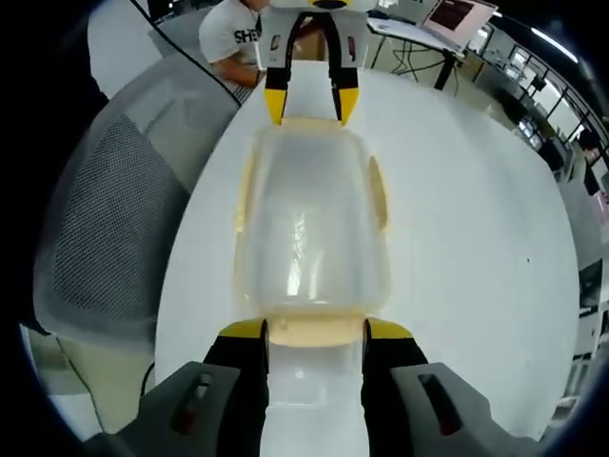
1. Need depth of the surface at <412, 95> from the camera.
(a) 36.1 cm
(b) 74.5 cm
(a) 36.1 cm
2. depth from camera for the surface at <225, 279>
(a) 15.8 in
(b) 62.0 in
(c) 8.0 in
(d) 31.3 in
(c) 8.0 in
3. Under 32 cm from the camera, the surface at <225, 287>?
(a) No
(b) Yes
(b) Yes
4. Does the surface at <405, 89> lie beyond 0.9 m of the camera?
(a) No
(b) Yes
(a) No
